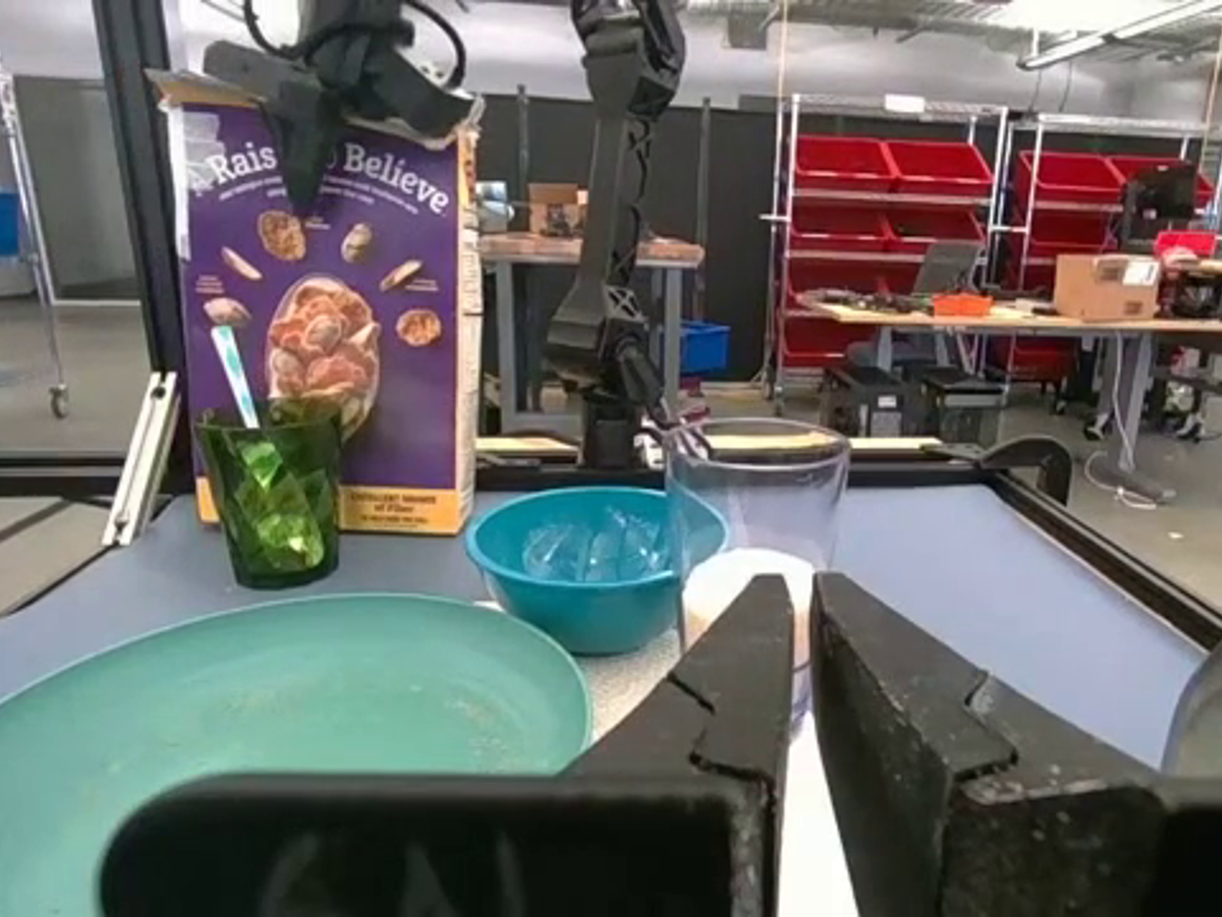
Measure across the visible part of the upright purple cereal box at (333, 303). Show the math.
True size ~ 18.9 cm
Edge pixels: (183, 312), (478, 296)
Size in pixels = sqrt((478 - 183)**2 + (312 - 296)**2) = 295 px
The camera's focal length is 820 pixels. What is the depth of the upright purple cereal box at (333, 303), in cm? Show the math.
Distance from the camera = focal length * true size / size in pixels = 820 * 18.9 / 295 = 52.5 cm
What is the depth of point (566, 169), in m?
3.57
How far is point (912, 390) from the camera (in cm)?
289.3
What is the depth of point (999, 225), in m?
3.96
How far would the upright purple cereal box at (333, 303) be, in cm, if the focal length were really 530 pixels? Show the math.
Distance from the camera = focal length * true size / size in pixels = 530 * 18.9 / 295 = 34.0 cm
